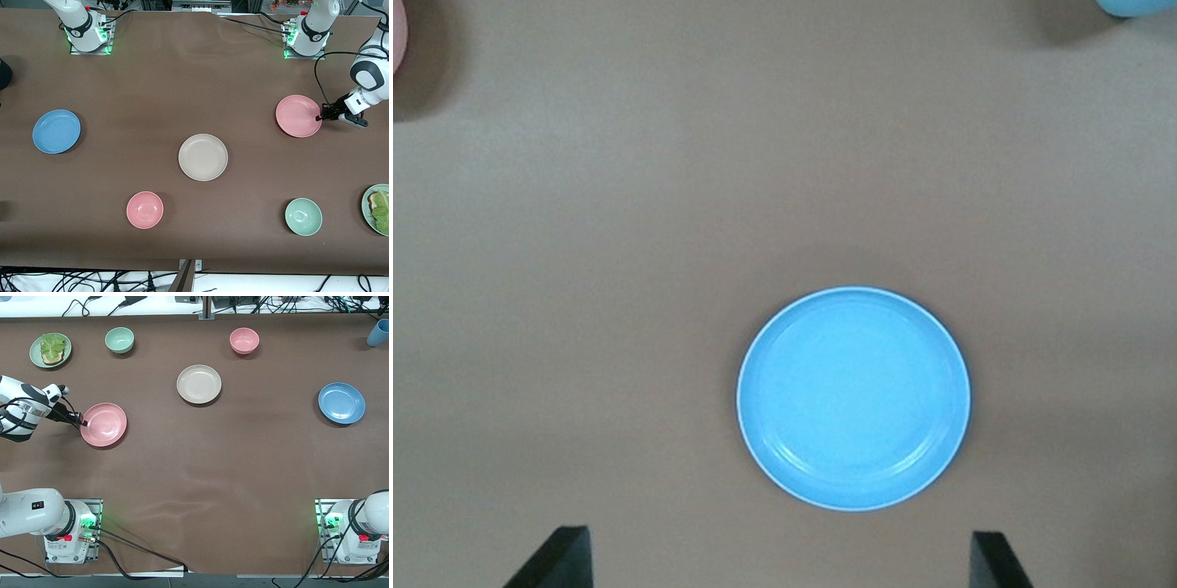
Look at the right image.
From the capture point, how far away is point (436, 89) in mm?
559

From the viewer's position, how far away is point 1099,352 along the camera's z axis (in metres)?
0.543

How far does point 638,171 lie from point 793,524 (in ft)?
1.120

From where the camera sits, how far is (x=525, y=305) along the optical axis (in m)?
0.579

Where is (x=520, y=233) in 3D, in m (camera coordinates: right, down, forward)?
(-0.226, -0.052, 0.570)

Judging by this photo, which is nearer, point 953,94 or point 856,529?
point 953,94

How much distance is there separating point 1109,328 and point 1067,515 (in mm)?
176

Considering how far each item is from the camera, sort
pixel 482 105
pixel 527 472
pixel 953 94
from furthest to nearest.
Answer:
pixel 527 472, pixel 482 105, pixel 953 94

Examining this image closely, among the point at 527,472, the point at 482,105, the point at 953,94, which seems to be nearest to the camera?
the point at 953,94

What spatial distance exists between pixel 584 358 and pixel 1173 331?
0.517 metres

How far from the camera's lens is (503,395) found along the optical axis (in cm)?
59.4

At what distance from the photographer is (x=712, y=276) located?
56.2 centimetres

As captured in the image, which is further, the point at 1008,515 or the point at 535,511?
the point at 535,511

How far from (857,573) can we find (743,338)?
0.807 ft

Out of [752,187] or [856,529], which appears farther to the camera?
[856,529]

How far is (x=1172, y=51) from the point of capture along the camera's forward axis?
1.652 feet

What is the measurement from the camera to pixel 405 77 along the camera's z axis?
1.836ft

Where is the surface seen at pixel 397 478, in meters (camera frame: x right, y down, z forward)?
(-0.358, 0.171, 0.614)

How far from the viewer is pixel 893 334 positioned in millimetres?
550

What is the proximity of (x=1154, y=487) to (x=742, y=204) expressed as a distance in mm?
446

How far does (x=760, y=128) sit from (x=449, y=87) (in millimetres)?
262

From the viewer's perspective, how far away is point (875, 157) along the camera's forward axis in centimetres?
53.6

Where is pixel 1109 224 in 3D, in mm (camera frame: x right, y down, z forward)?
(273, -58, 527)
